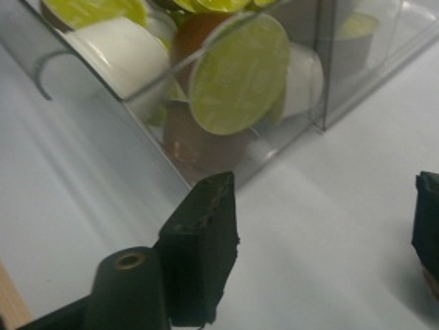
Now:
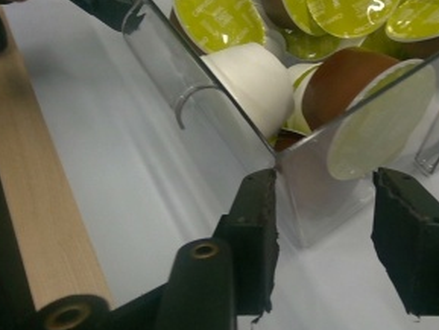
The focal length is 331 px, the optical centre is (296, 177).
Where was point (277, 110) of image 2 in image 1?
[149, 77]
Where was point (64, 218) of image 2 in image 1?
out of view
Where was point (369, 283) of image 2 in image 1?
[272, 232]
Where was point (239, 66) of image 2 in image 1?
[105, 39]
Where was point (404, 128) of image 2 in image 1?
[269, 81]
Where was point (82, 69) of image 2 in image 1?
out of view
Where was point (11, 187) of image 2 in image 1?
out of view
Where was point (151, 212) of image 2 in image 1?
[57, 201]
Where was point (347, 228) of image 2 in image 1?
[250, 188]
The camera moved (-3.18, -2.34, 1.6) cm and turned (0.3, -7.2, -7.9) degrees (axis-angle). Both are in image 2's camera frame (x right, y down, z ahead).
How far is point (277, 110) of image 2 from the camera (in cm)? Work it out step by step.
Same point in image 1: (149, 77)
Lens distortion: small
Corrected for the turn = (149, 77) rotated by (-0.3, 7.2, 7.9) degrees = (211, 68)
Disparity in x = 211 - 277 = -66 px
Pixels from centre = 211 - 296 = -85 px
Depth = (focal length * move right - pixels from centre * move ahead) / disparity = (331 * (-3.18) - (-85) * 1.6) / (-66) = (-1052.58 - (-136)) / (-66) = -916.58 / (-66) = 13.9 cm
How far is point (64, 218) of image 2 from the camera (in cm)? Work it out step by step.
Same point in image 1: out of view, so can't triangulate
Depth by eye: about 20.1 cm
